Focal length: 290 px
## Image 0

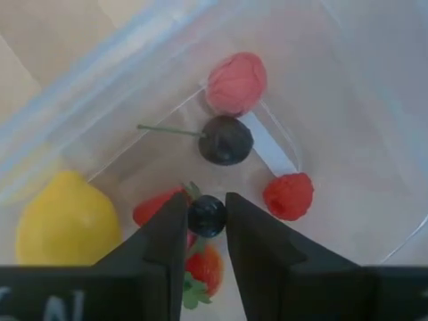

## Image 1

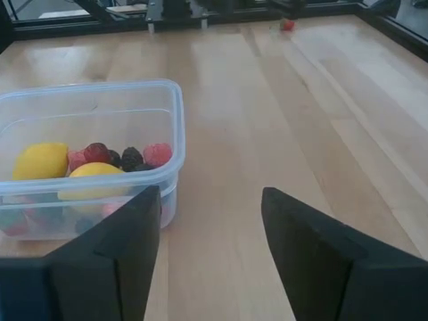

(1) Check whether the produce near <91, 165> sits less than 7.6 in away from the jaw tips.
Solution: yep
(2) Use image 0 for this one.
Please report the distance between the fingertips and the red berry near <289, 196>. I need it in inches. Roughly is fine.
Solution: about 2 in
